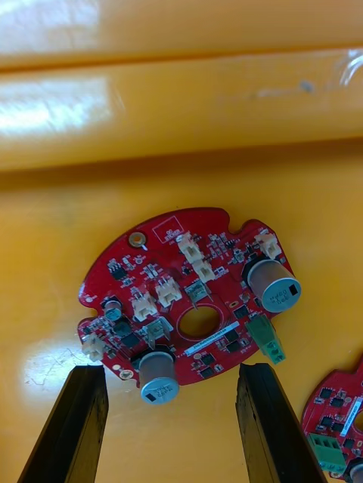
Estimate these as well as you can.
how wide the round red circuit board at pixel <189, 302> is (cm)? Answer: About 9.4 cm.
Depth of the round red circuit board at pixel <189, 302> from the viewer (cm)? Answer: About 12.4 cm.
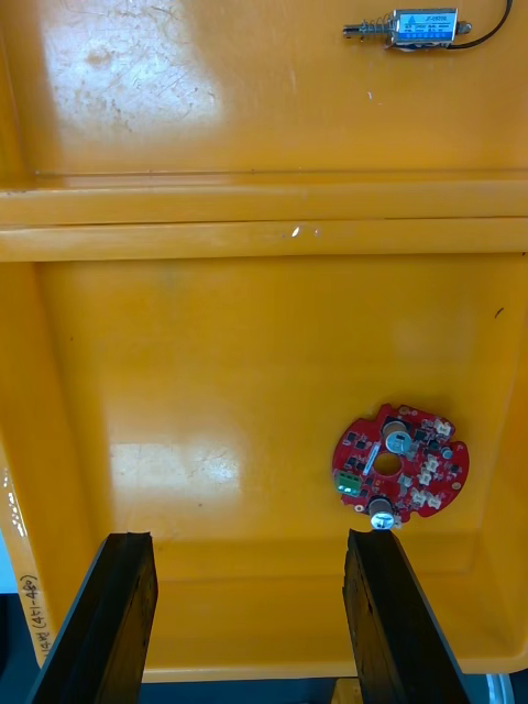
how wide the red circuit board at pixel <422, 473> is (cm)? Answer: About 8.9 cm.
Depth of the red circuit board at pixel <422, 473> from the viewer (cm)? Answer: About 29.4 cm.
